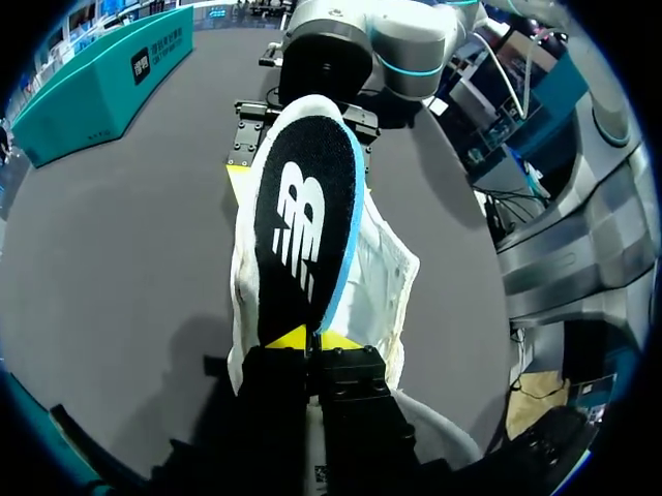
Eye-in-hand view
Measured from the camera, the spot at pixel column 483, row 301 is 9.9 inches away.
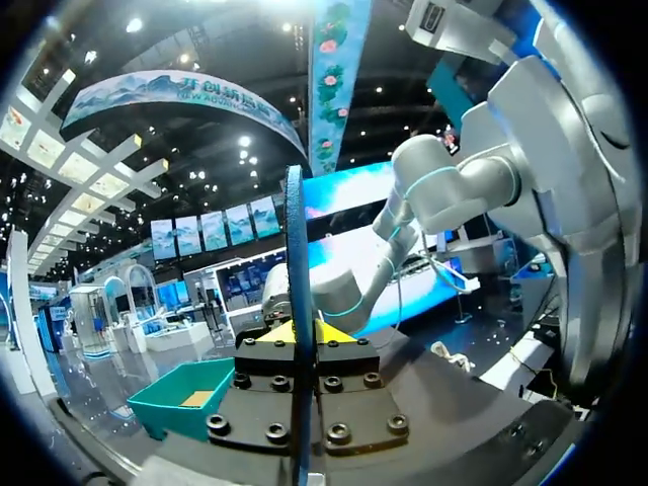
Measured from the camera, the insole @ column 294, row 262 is 3.5 inches away.
